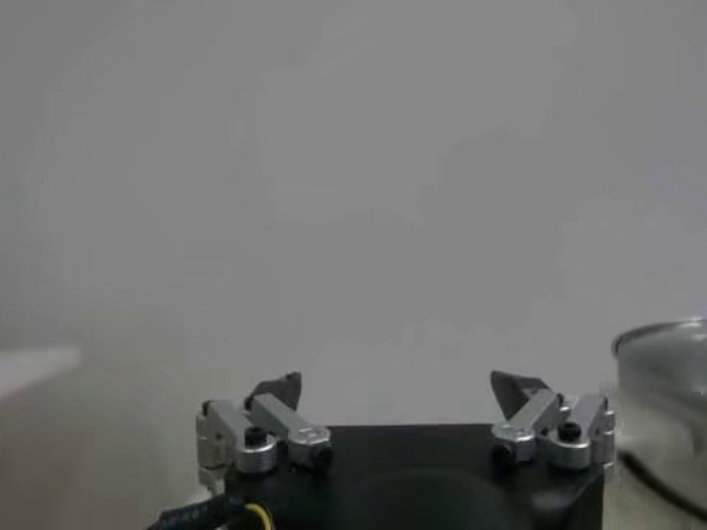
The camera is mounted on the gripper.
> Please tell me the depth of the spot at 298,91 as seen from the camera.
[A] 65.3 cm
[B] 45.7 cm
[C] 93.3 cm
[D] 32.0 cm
A
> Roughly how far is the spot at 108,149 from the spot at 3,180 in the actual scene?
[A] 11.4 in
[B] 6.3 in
B
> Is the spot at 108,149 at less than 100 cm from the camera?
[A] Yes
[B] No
A
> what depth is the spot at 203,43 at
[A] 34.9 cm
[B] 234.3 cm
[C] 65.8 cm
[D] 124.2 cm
C
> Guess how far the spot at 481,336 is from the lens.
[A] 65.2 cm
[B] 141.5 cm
A
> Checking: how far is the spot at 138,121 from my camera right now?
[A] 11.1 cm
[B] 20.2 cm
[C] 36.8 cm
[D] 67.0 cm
D
